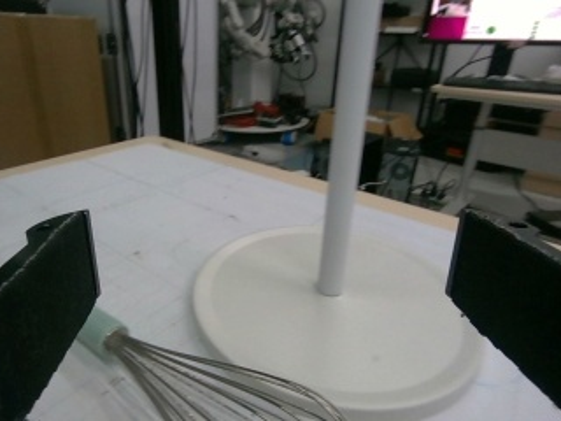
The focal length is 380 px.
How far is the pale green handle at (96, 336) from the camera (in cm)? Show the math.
True size ~ 2.3 cm
Edge pixels: (89, 347), (111, 318)
Size in the image = sqrt((111 - 89)**2 + (347 - 318)**2) = 36 px
Depth = focal length * true size / size in the image = 380 * 2.3 / 36 = 24.3 cm
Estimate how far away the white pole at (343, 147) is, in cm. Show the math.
True size ~ 1.8 cm
Edge pixels: (331, 146), (361, 149)
Size in the image = sqrt((361 - 331)**2 + (149 - 146)**2) = 30 px
Depth = focal length * true size / size in the image = 380 * 1.8 / 30 = 22.8 cm
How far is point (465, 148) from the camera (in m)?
2.577
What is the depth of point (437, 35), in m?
1.536
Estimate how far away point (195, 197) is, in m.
0.483
